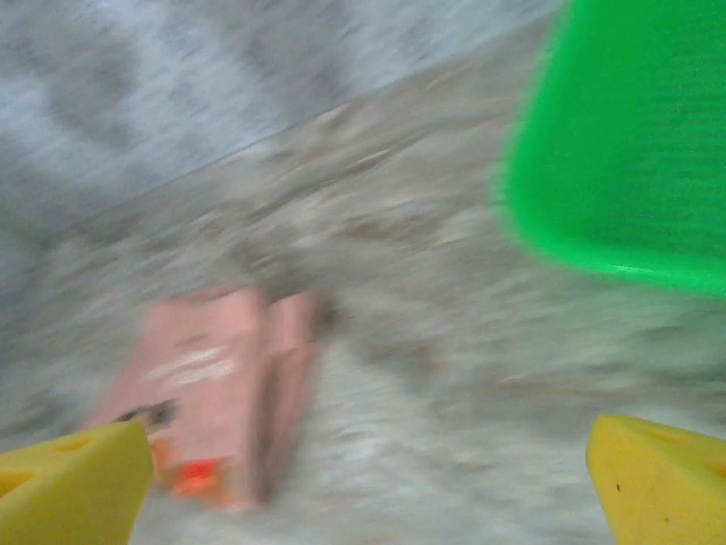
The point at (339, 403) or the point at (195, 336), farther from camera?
Out of the point at (339, 403) and the point at (195, 336), the one further from the camera is the point at (195, 336).
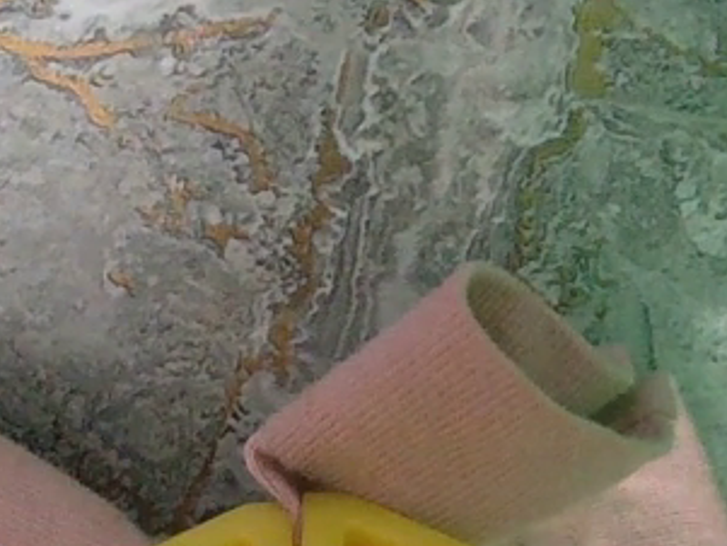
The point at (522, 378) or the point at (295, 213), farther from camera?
Out of the point at (522, 378) and the point at (295, 213), the one further from the camera is the point at (295, 213).
